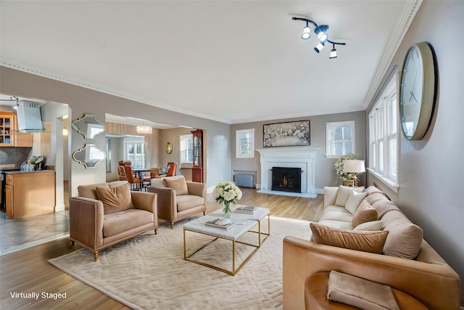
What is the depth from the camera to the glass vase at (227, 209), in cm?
272.1
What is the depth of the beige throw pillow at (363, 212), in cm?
200.6
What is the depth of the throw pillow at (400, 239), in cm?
125.1
